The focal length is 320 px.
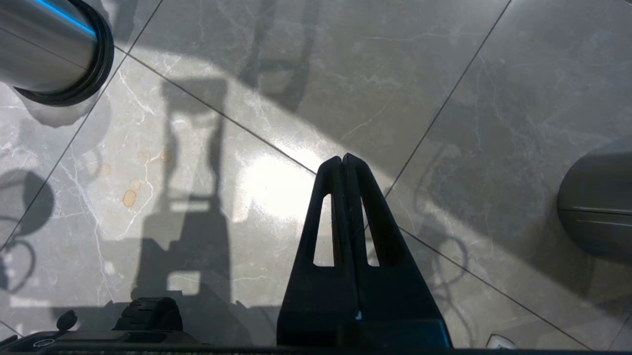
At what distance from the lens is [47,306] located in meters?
0.637

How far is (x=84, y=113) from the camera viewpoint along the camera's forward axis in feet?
2.110

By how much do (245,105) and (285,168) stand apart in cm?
15.0

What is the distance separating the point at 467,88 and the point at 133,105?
66.8 centimetres

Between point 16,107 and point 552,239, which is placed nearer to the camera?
point 552,239

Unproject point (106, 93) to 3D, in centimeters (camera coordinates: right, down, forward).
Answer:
(-43.0, -17.9, 64.2)

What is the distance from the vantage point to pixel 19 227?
0.645 metres

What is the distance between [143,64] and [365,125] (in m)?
0.468

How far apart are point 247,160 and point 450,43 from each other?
461 millimetres

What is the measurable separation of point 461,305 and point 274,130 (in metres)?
0.494

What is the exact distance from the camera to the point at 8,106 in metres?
0.653

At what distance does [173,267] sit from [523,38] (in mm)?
824

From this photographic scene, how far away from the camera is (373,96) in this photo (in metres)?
0.616

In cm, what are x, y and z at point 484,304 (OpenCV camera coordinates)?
(32.0, 23.6, 59.2)

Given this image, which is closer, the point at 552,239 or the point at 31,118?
the point at 552,239

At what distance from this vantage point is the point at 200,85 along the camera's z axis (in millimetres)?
633

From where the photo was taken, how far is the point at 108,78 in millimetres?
641

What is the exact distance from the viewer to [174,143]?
24.91 inches

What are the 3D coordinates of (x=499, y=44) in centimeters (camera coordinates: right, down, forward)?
(35.9, -26.6, 60.5)

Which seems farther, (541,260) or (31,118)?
(31,118)

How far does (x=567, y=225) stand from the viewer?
1.916 feet
